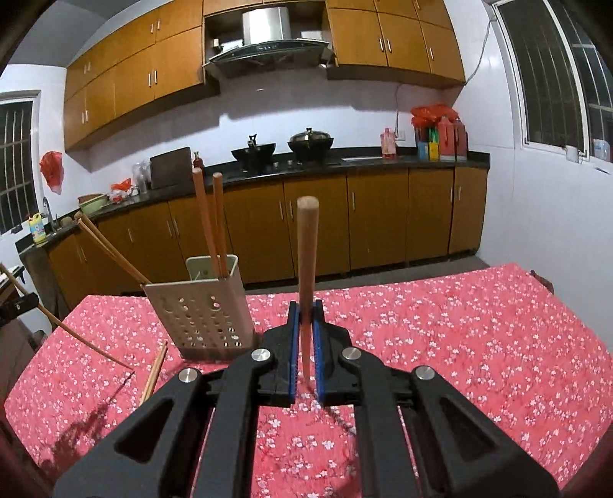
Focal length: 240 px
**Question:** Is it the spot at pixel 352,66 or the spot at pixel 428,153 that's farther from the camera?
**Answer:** The spot at pixel 428,153.

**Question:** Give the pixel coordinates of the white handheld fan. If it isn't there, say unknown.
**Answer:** unknown

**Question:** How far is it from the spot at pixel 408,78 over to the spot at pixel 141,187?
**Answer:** Roughly 249 cm.

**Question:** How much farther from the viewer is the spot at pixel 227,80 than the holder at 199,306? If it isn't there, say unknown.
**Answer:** Roughly 124 cm.

